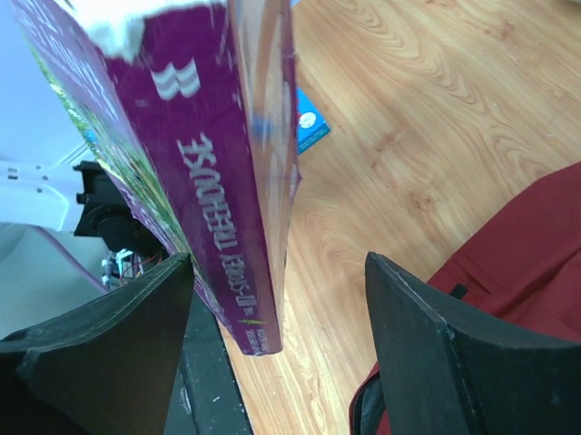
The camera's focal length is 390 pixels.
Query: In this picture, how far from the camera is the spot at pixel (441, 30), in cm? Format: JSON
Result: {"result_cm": 48.4}
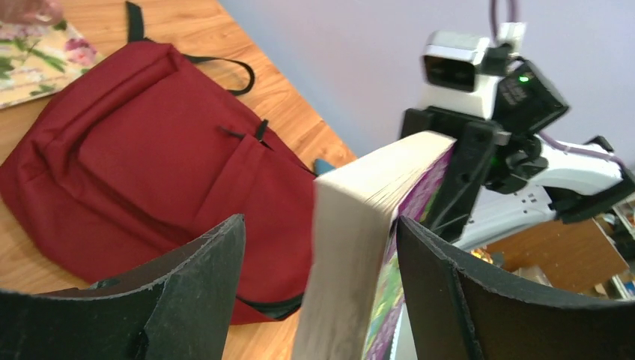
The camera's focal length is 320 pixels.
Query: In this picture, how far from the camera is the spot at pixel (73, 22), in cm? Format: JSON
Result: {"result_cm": 47.8}
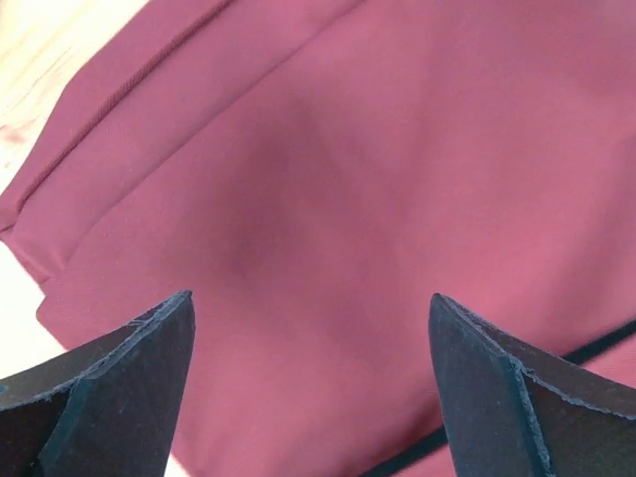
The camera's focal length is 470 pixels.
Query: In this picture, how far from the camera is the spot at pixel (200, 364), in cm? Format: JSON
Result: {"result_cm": 18.8}
